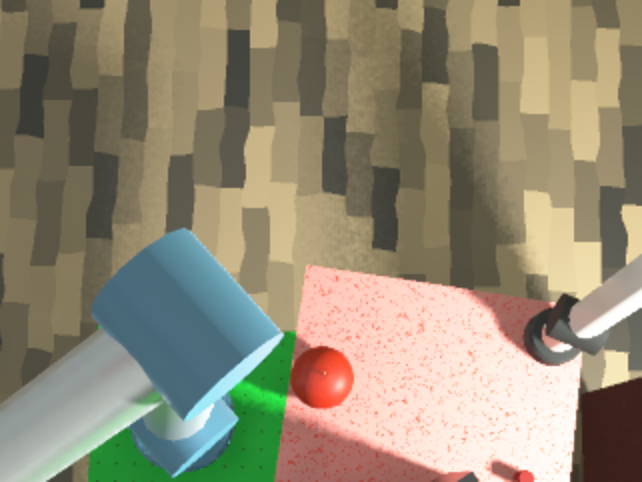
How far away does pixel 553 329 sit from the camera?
1120 mm

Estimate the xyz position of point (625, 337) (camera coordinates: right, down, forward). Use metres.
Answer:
(0.658, 0.209, 2.040)

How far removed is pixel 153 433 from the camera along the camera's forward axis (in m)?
1.016

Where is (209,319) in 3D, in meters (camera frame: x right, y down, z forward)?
(-0.080, 0.056, 0.669)

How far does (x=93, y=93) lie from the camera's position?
210.8 centimetres

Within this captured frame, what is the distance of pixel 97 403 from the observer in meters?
0.714

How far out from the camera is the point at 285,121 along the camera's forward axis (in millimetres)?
2119

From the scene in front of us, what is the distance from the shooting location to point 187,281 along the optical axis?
2.227 ft

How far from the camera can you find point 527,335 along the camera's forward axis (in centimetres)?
122.7

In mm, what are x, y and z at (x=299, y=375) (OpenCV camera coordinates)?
(-27, 166, 1155)

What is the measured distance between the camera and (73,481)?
6.200 ft

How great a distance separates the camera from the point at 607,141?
215.4cm
